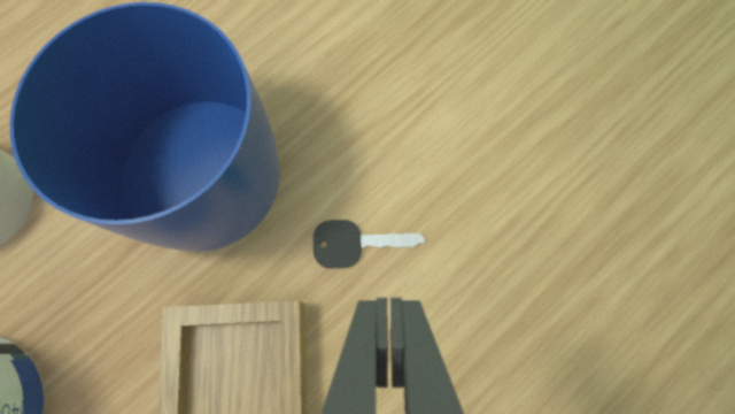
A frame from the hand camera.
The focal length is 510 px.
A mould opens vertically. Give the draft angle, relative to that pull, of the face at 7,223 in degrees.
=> 3
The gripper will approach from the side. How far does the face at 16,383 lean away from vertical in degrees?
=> 0
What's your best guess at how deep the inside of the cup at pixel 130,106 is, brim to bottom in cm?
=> 8
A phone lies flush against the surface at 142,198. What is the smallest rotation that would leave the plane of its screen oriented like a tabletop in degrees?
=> 0
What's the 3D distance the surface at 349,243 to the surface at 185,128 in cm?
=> 11
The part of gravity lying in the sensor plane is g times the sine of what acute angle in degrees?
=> 15
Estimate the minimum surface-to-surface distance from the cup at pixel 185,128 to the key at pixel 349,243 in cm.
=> 3
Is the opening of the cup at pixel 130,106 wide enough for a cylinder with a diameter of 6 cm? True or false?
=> True
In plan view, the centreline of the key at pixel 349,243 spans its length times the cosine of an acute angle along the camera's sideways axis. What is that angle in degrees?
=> 2
